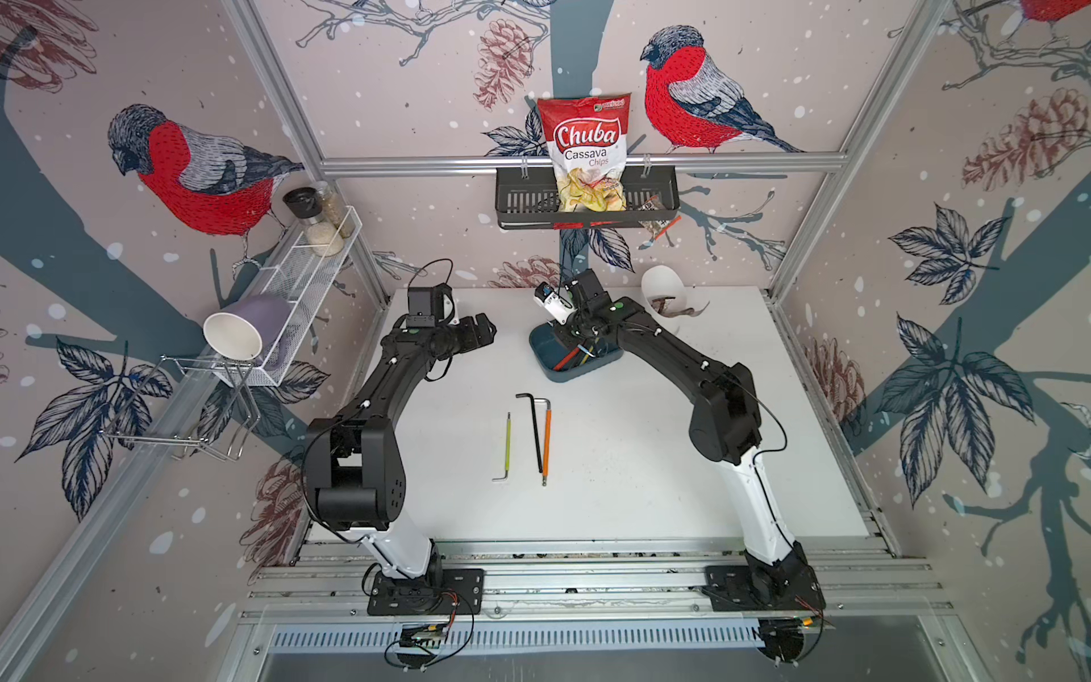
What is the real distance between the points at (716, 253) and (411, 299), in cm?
88.5
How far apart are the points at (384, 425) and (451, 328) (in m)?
0.35
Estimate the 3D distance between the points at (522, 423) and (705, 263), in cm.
71.4
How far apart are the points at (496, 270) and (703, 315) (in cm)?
60.3
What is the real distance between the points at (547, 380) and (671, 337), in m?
0.45
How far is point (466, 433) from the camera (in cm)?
96.1
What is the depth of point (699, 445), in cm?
62.4
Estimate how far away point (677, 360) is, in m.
0.63
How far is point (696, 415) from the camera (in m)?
0.59
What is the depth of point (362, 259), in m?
1.14
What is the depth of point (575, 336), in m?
0.85
